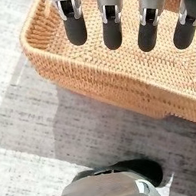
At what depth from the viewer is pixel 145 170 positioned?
1.617 feet

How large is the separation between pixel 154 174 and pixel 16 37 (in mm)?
422

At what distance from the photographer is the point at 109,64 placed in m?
0.456

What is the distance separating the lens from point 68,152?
502 millimetres

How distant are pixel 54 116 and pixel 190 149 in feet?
1.016

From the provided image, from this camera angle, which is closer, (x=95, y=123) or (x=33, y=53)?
(x=33, y=53)

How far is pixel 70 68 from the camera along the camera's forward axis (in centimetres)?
34.9

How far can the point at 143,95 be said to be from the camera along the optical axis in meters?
0.389

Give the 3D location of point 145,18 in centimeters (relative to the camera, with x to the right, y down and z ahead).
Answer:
(3.2, -5.3, 15.8)

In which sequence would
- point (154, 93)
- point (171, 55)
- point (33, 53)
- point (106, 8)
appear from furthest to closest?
point (171, 55), point (154, 93), point (33, 53), point (106, 8)

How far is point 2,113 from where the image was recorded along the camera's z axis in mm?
510

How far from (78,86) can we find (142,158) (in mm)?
218

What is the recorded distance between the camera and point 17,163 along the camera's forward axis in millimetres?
488

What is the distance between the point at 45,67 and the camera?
0.366 m

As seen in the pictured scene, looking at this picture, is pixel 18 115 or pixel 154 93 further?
pixel 18 115

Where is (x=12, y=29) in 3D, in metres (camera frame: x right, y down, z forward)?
(-0.187, -0.153, 0.559)

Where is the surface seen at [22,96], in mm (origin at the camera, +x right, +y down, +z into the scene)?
(-155, -3, 522)

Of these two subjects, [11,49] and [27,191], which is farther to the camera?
[11,49]

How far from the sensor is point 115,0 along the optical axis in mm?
144

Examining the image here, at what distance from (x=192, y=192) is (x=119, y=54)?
337mm

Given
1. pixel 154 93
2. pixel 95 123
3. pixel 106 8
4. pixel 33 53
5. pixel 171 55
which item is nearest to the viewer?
pixel 106 8

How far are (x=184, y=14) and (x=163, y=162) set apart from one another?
0.428 meters

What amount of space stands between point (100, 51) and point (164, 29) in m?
0.146
